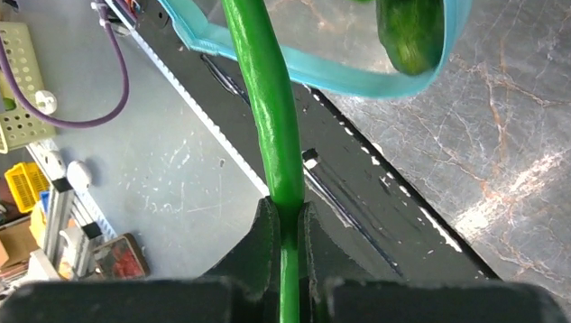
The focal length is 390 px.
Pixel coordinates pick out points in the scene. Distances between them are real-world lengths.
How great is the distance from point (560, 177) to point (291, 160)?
20.4cm

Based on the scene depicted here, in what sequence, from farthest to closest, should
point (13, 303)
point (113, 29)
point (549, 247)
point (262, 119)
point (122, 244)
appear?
point (122, 244), point (113, 29), point (549, 247), point (262, 119), point (13, 303)

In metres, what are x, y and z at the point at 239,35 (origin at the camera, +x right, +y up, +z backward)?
(-0.014, 0.037, -0.116)

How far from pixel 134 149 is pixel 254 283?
1.701 ft

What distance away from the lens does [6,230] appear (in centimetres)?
272.4

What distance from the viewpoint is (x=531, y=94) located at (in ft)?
0.774

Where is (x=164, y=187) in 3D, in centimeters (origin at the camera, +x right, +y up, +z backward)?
(-16.1, -3.4, -52.6)

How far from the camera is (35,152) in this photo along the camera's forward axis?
0.773 meters

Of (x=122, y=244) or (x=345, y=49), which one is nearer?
(x=345, y=49)

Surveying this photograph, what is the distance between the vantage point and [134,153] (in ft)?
1.808

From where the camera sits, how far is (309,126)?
348 millimetres

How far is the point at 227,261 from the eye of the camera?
0.288ft

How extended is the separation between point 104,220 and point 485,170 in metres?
0.623

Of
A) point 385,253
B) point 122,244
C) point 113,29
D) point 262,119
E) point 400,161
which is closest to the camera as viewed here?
point 262,119

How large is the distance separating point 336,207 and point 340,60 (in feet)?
0.422

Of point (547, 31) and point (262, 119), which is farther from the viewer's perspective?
point (547, 31)

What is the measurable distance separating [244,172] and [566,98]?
0.289m

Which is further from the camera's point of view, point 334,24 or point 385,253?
point 385,253

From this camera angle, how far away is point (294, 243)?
0.323ft

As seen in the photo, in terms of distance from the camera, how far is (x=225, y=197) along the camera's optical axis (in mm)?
450

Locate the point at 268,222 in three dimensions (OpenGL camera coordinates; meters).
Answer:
(-0.005, -0.018, -0.114)

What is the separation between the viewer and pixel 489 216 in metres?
0.273

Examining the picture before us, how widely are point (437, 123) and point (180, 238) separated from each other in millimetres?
386
